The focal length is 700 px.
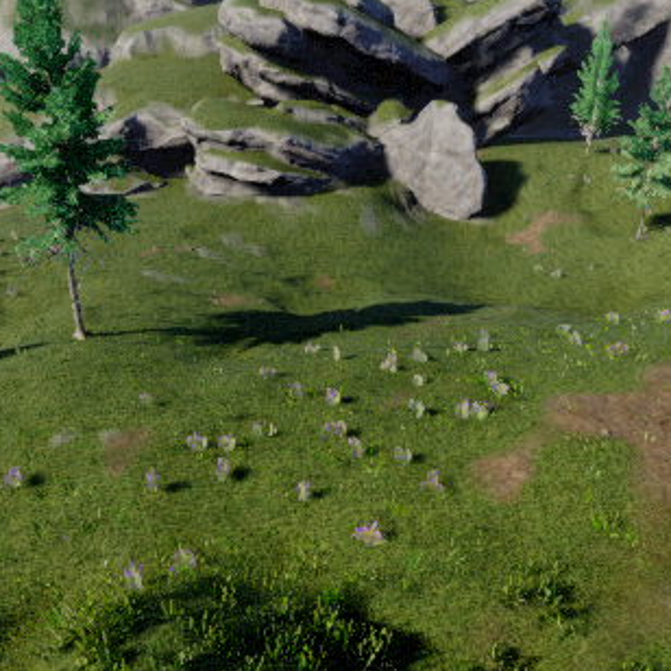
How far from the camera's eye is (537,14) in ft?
189

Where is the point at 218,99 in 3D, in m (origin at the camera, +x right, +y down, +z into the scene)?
(-9.30, -18.73, 53.10)

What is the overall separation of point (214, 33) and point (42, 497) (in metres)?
54.5

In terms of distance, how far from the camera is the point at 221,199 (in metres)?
50.6

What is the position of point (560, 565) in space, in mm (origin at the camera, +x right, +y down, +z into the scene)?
(5014, 5125, 16665)

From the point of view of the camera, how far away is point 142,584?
52.9ft

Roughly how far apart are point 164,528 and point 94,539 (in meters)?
1.79

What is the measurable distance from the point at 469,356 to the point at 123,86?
139 feet

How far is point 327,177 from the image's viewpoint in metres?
52.3

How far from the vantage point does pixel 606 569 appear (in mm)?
16527

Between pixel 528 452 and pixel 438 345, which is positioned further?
pixel 438 345

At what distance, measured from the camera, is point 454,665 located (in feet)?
47.5

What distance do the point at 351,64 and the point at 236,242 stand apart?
67.7 ft

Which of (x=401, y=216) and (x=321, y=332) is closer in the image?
(x=321, y=332)

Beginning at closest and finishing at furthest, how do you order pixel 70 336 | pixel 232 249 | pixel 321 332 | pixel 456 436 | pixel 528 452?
pixel 528 452 → pixel 456 436 → pixel 70 336 → pixel 321 332 → pixel 232 249

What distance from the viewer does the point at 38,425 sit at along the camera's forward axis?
2251 cm

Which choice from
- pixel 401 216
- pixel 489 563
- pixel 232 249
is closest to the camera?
pixel 489 563

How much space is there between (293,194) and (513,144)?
22.6 meters

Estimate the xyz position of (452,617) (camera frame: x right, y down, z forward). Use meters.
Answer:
(2.38, 5.89, 15.43)

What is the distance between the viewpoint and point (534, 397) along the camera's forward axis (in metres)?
23.1

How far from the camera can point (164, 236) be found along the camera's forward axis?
145 ft

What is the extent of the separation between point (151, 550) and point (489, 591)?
7.95 metres
